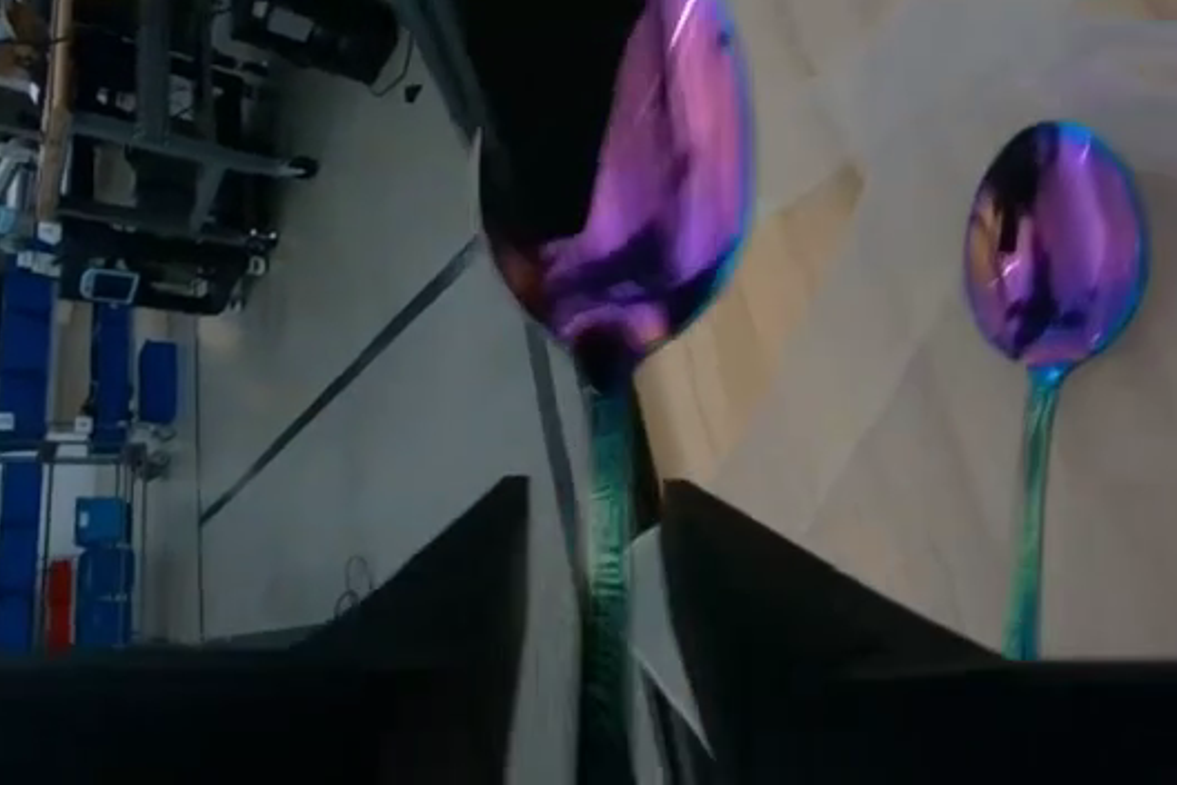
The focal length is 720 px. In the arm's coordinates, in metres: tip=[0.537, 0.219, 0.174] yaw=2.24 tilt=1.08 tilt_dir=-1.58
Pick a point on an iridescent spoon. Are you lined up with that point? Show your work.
Iridescent spoon: pixel (632, 185)
Going straight down, the gripper lands at: (1081, 535)
Offset right in the picture ≈ 0.011 m, ignoring height (the point only appears left of the landing spot because of the viewpoint)
Offset up in the picture ≈ 0.048 m
Picture right, in the arm's axes = (cos(yaw), sin(yaw)) = (cos(2.24), sin(2.24)) = (-0.620, 0.784)
Picture up, in the arm's axes = (-sin(yaw), cos(yaw)) = (-0.784, -0.620)
Move = offset right × picture right + offset up × picture up = 0.011 × (-0.620, 0.784) + 0.048 × (-0.784, -0.620) = (-0.044, -0.021) m
Goal = tip + move = (0.537, 0.219) + (-0.044, -0.021) = (0.493, 0.198) m
Length of the move = √((-0.044)² + (-0.021)²) = 0.049 m
Lined up (within 0.02 m)? 0.049 ≥ 0.02, so no
